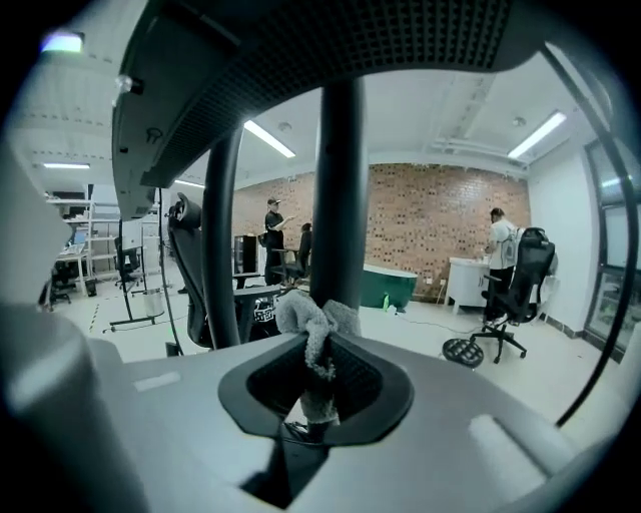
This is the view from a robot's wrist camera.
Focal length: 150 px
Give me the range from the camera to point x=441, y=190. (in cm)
Roughly 204 cm.
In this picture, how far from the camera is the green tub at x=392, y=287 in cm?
Roughly 202 cm.
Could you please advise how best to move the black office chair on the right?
Hold it by the backrest and roll it slowly on its wheels, keeping clear of the round black object on the floor.
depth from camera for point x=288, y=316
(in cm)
Roughly 11 cm.
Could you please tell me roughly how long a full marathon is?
About 42.2 kilometres.
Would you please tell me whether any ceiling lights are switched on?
Yes, they are lit.
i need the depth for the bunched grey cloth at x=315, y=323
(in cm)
Roughly 10 cm.
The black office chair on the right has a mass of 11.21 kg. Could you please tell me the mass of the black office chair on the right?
The black office chair on the right has a mass of 11.21 kg.
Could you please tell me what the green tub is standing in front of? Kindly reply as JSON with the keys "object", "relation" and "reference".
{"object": "green tub", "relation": "in front of", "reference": "brick wall"}
